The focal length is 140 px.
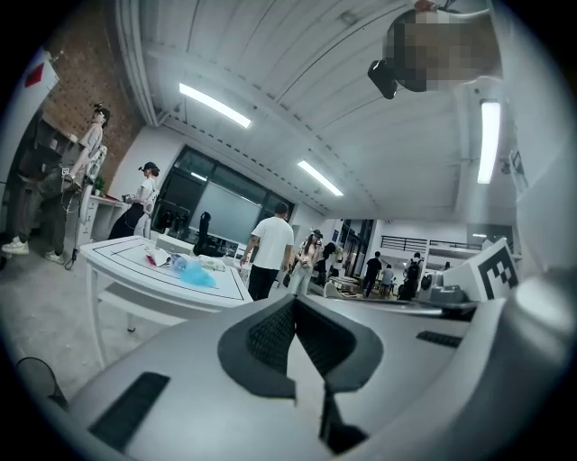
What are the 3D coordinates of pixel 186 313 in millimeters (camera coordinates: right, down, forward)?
(-440, 358, 433)

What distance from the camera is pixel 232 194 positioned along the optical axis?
3330 mm

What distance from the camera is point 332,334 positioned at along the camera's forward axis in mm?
66

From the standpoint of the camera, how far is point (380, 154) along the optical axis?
1.761 metres

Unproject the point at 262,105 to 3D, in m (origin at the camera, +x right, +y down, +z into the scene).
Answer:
(-0.370, -1.591, 1.401)

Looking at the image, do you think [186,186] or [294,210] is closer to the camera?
[186,186]

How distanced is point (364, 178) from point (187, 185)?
12.741ft

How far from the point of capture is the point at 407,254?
400.7 centimetres

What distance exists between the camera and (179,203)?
8.508ft

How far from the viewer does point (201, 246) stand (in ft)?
7.436

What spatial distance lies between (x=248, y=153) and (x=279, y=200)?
1.666m

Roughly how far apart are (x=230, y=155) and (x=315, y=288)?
14.280 ft

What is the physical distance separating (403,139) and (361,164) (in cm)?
86.4

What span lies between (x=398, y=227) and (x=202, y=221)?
20.459 feet

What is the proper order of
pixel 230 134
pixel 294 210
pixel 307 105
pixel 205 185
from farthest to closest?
pixel 294 210 → pixel 205 185 → pixel 230 134 → pixel 307 105

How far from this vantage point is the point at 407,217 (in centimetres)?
287.4

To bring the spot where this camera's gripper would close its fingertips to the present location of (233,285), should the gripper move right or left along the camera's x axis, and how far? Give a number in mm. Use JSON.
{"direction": "left", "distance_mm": 334}

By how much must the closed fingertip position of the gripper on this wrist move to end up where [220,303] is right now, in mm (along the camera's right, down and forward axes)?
(-299, 257, 374)

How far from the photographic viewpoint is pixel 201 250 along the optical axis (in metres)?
2.261

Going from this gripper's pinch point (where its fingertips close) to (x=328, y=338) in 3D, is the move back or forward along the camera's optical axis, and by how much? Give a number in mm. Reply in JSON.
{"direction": "back", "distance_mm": 42}

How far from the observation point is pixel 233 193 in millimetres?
3341

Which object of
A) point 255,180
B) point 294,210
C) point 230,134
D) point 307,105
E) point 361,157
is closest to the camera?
point 307,105

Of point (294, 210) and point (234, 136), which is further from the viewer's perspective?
point (294, 210)

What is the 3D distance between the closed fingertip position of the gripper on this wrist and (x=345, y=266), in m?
5.559

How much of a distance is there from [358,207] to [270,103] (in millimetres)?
3370

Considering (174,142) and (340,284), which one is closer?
(174,142)

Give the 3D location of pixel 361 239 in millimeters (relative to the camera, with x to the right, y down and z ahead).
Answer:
(2672, 446, 4921)
